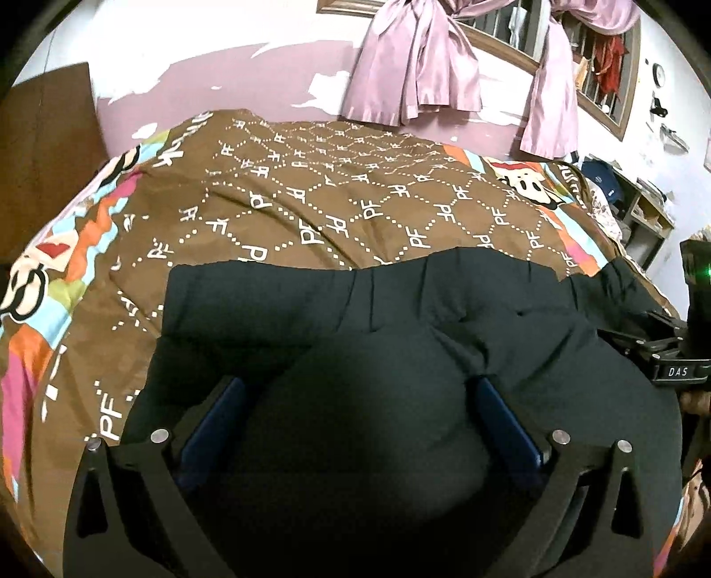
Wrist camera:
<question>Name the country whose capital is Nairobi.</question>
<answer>Nairobi is the capital of Kenya.</answer>
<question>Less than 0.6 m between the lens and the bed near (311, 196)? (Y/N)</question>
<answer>Y</answer>
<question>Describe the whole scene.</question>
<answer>A black cloth is bunched up in the foreground on top of a brown patterned cover with colorful cartoon-like borders. Behind it is a wall with patchy pink and white paint and a window hung with shiny pinkish-purple fabric. Black gripper parts show at the bottom, and another black device labeled DAS is at the right edge.</answer>
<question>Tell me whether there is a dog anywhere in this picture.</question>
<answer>No, there is no dog in view.</answer>
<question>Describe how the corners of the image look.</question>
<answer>The corners are darkened, giving the picture a rounded, vignetted edge.</answer>
